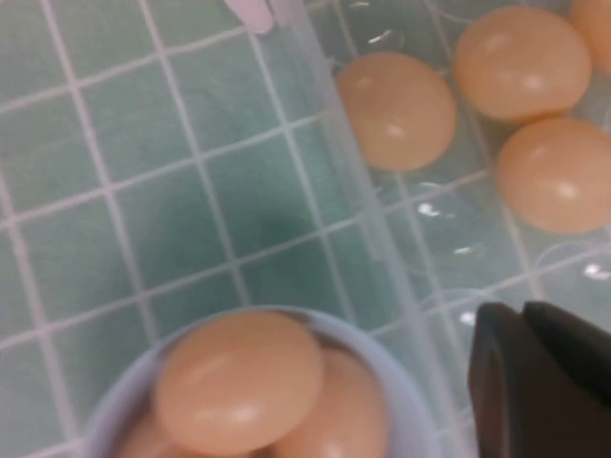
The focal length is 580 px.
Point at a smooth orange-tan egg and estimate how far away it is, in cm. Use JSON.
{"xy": [399, 105], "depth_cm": 21.8}
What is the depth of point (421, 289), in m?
0.25
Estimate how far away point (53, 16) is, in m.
0.25
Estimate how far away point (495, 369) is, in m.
0.09
